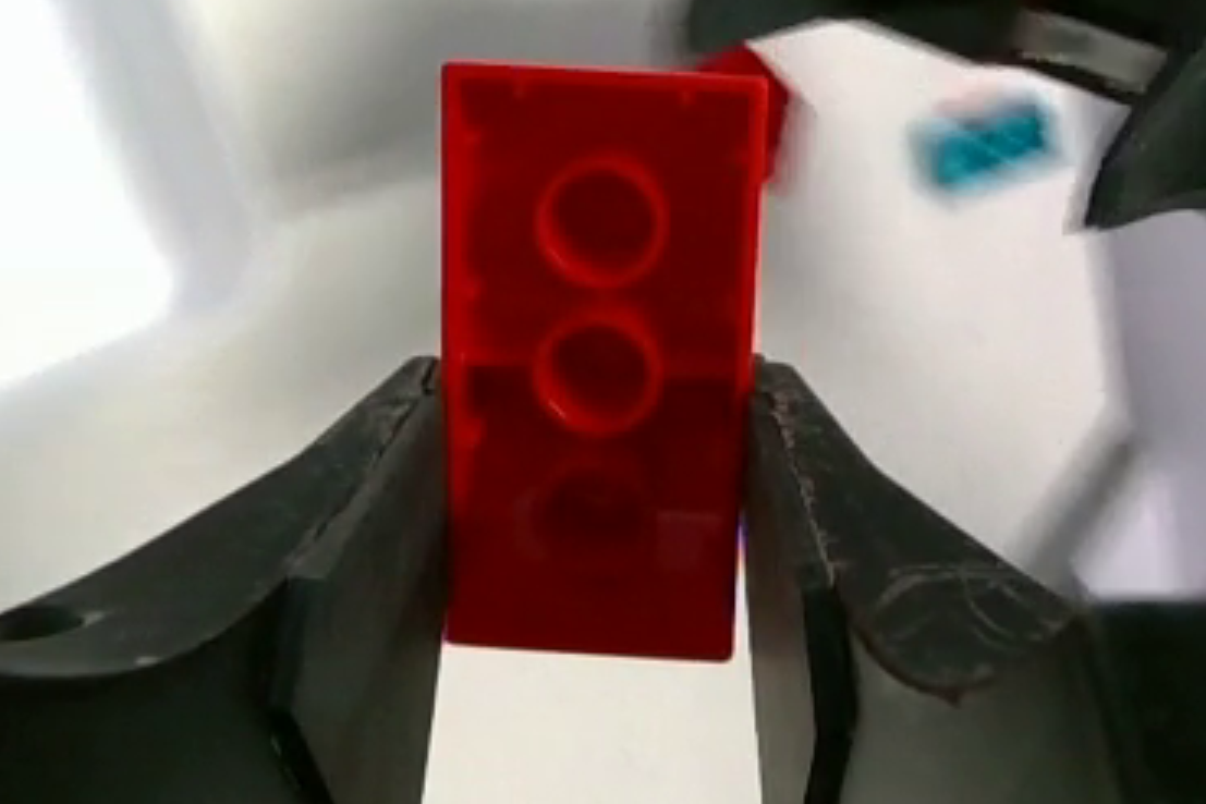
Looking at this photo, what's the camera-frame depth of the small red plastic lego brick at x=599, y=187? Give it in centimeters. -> 13 centimeters
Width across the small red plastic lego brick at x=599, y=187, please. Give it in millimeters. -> 33 millimeters
